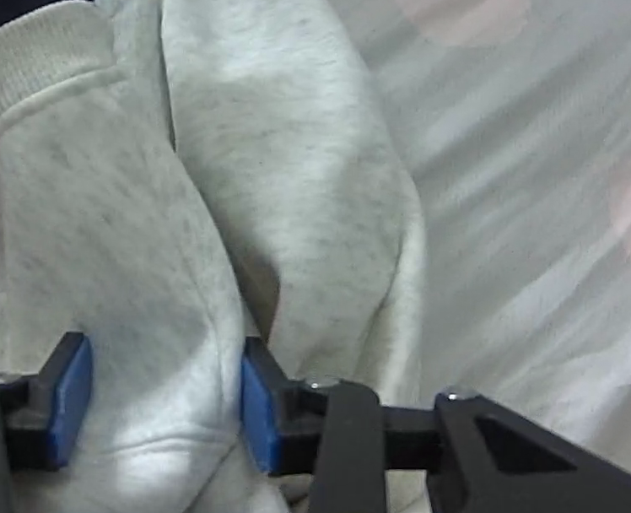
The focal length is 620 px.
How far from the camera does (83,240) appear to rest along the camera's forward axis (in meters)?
0.128

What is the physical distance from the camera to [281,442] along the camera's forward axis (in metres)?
0.092

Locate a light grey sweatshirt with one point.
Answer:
(89, 159)

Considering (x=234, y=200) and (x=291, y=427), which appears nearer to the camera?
(x=291, y=427)

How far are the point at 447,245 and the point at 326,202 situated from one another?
6.8 centimetres

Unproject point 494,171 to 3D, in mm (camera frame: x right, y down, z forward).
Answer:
(74, -32, 245)

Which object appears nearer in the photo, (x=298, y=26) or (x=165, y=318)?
(x=165, y=318)

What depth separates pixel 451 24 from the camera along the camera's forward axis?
0.890ft

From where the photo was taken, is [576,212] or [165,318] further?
[576,212]

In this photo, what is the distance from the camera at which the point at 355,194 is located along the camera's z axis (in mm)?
193

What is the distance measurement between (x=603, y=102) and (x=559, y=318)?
0.337ft

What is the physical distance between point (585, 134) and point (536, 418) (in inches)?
4.77

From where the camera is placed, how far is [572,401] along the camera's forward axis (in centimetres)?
21.5

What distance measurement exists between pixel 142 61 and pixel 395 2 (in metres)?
0.134

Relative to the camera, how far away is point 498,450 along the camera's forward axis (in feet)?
0.278

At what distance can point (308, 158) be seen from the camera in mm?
194

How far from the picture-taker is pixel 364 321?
18.8 centimetres

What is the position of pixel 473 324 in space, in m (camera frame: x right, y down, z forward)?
(0.059, 0.025, 0.226)
